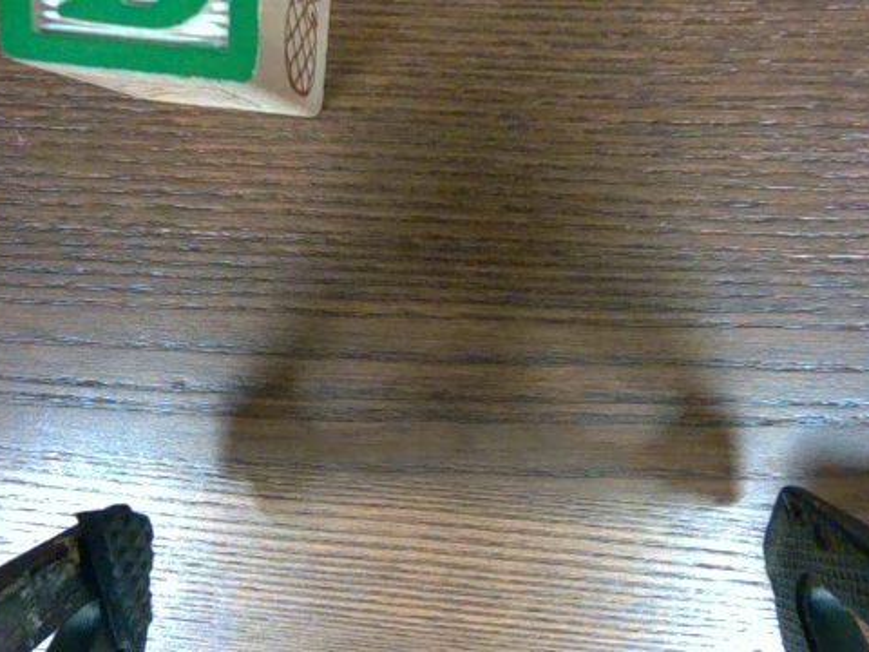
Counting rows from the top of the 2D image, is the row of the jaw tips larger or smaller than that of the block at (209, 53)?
larger
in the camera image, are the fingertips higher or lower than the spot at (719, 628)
higher
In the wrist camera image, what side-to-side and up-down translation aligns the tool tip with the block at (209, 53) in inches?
left: 1.0 inches, up: 2.8 inches
